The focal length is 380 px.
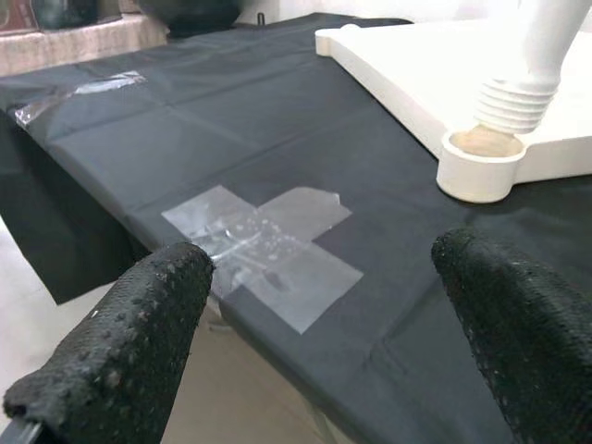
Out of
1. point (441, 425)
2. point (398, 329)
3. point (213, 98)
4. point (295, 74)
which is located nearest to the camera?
point (441, 425)

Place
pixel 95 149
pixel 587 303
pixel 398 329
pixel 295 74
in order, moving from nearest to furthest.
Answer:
pixel 587 303
pixel 398 329
pixel 95 149
pixel 295 74

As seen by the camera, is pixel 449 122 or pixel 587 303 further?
pixel 449 122

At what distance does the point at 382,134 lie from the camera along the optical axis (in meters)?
0.393

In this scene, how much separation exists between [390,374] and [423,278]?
0.227 ft

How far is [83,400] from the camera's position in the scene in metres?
0.052

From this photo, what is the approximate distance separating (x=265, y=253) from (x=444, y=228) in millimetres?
124

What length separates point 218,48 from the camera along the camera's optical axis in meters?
0.739

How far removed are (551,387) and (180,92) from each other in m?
0.553

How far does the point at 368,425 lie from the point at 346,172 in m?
0.218

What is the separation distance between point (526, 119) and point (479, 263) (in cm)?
21.7

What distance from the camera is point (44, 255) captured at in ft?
2.795

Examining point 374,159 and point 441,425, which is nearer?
point 441,425

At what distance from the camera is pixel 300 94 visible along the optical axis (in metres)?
0.500

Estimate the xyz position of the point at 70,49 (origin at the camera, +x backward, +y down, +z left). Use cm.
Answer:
(-106.9, -50.0, 64.9)

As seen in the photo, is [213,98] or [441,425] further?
[213,98]

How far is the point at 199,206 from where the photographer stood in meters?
0.299

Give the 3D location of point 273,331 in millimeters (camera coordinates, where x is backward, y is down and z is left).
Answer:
(-197, 57, 12)

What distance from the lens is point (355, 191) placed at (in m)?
0.304

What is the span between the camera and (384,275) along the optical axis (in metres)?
0.223

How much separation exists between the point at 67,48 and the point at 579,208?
1.269m

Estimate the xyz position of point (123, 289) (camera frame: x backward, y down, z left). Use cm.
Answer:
(-7.1, 1.3, 3.3)

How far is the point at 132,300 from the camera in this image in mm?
68
